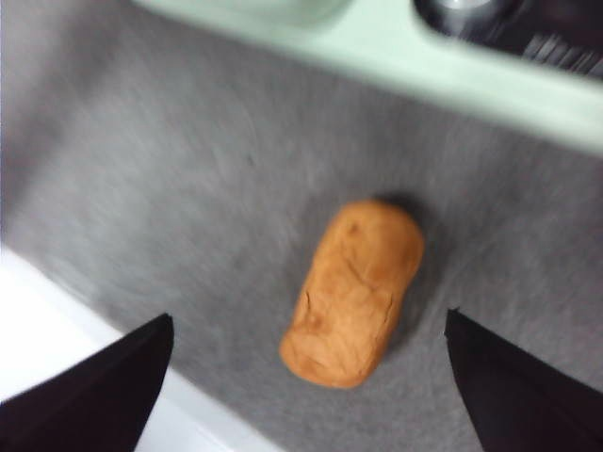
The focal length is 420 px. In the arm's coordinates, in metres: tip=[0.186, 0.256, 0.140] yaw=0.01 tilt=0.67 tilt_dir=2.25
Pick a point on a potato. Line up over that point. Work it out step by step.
Potato: pixel (353, 293)
Spot straight below the gripper: (377, 313)
Offset right in the picture ~ -0.009 m
Offset up in the picture ~ 0.008 m
Picture right, in the arm's axes = (cos(yaw), sin(yaw)) = (cos(0.01), sin(0.01)) = (1.000, 0.010)
Picture up, in the arm's axes = (-sin(yaw), cos(yaw)) = (-0.010, 1.000)
Move = offset right * picture right + offset up * picture up = -0.009 * (1.000, 0.010) + 0.008 * (-0.010, 1.000) = (-0.009, 0.008) m
New position = tip + move = (0.186, 0.256) + (-0.009, 0.008) = (0.177, 0.264) m
Length of the move = sqrt((-0.009)**2 + 0.008**2) = 0.012 m
Lined up already (within 0.02 m)? 0.012 < 0.02, so yes
